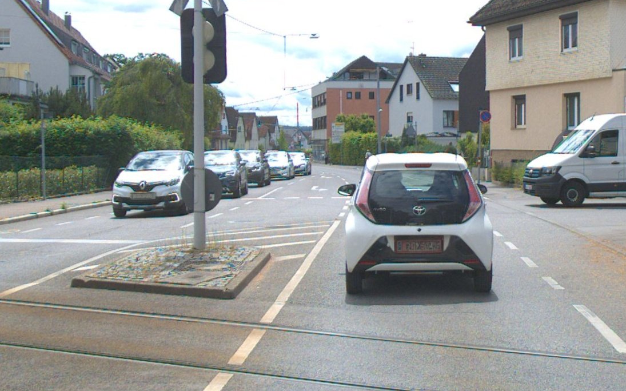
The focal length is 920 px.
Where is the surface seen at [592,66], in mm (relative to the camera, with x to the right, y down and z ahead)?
(10406, -4608, 33512)

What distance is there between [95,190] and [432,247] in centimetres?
2881

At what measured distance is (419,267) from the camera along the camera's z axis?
9309 millimetres

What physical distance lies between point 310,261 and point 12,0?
57899 millimetres

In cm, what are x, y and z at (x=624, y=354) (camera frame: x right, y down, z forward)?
(242, 119, 702)

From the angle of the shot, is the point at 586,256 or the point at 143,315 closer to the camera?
the point at 143,315

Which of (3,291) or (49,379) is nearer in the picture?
(49,379)

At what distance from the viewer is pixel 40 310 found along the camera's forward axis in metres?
9.46

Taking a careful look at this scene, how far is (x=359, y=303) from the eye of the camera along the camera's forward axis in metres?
9.56

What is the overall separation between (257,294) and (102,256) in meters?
4.31

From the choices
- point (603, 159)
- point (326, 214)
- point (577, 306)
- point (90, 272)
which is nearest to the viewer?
point (577, 306)

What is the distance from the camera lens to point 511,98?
3911 cm

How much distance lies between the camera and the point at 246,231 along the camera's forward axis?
1787cm

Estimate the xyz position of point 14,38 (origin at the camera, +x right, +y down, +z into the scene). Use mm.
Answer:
(-20278, -10260, 65220)

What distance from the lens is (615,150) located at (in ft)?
83.0

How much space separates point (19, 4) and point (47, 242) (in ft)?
173

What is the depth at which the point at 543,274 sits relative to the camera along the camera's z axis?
11.4 m

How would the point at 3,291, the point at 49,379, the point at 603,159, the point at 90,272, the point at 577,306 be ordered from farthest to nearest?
1. the point at 603,159
2. the point at 90,272
3. the point at 3,291
4. the point at 577,306
5. the point at 49,379

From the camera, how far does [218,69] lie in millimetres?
13264

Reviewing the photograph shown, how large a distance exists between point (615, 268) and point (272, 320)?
532 cm

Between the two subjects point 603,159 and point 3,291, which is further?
point 603,159

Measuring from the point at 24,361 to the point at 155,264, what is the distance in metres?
4.52

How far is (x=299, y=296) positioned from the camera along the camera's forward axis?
391 inches
